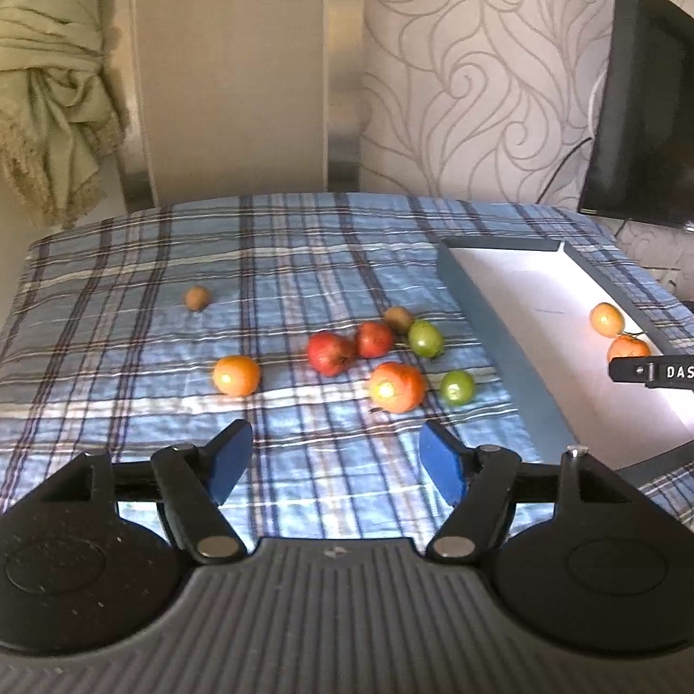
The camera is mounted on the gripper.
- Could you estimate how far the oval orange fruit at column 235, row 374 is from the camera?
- 27.6 centimeters
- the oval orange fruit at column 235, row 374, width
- 3.5 centimeters
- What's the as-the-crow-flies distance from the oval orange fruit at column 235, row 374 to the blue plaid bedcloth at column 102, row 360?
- 14.1 centimeters
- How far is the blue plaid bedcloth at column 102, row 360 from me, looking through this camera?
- 31.0 centimeters
